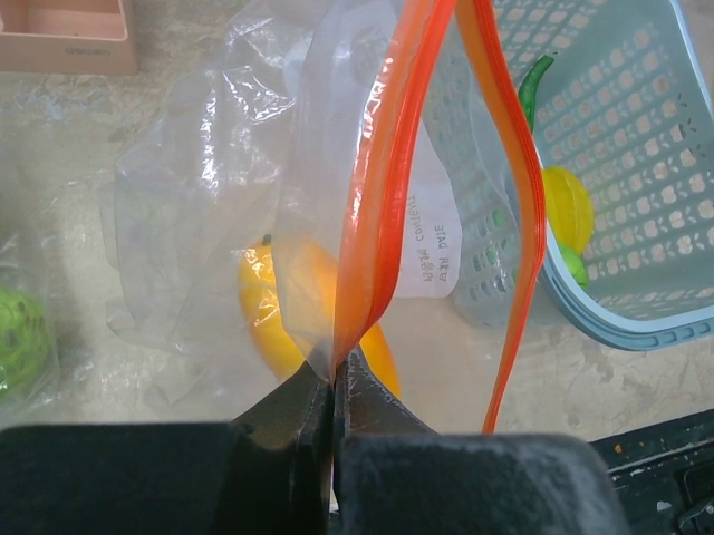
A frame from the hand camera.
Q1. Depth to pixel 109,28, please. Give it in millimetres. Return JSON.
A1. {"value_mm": 378}

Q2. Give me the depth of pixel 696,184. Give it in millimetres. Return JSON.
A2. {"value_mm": 338}

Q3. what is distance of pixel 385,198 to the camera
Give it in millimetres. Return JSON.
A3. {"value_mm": 88}

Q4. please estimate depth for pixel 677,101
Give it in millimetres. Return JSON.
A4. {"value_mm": 344}

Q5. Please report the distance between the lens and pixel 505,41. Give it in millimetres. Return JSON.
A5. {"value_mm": 387}

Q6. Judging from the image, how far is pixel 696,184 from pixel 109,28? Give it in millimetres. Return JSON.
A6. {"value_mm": 510}

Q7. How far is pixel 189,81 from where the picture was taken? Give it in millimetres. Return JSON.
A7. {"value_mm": 385}

